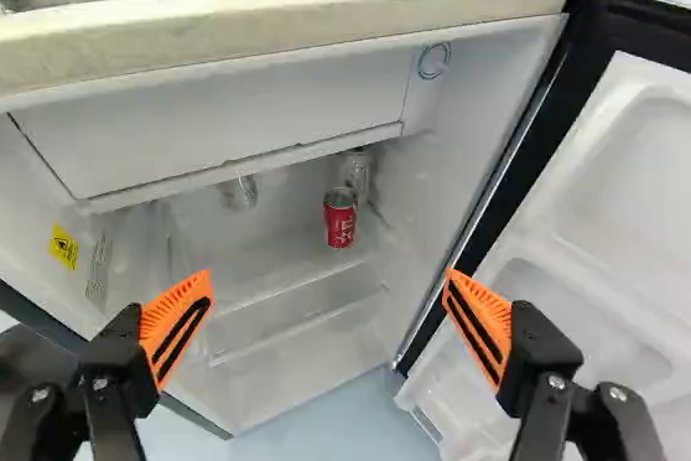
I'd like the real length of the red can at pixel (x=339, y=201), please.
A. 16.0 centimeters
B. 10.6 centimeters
B
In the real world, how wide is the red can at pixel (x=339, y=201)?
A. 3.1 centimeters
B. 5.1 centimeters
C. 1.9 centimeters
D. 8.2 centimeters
B
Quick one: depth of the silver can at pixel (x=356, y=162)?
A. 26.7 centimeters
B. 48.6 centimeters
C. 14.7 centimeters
B
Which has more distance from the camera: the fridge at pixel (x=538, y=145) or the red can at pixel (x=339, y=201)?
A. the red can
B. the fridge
A
